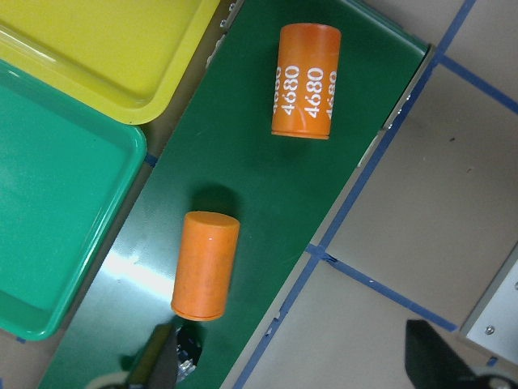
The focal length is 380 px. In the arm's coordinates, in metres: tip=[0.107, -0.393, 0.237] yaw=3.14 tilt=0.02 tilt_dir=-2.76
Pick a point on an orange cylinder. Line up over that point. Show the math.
Orange cylinder: pixel (308, 44)
Going straight down, the gripper lands at: (270, 240)
Error right in the picture ≈ 0.028 m
Error up in the picture ≈ 0.151 m
Picture right, in the arm's axes = (cos(yaw), sin(yaw)) = (cos(3.14), sin(3.14)) = (-1.000, 0.002)
Picture up, in the arm's axes = (-sin(yaw), cos(yaw)) = (-0.002, -1.000)
Move = error right × picture right + error up × picture up = 0.028 × (-1.000, 0.002) + 0.151 × (-0.002, -1.000) = (-0.028, -0.151) m
Target = tip + move = (0.107, -0.393) + (-0.028, -0.151) = (0.079, -0.544) m
Length of the move = √((-0.028)² + (-0.151)²) = 0.154 m
Already lined up (within 0.02 m)? 0.154 ≥ 0.02, so no
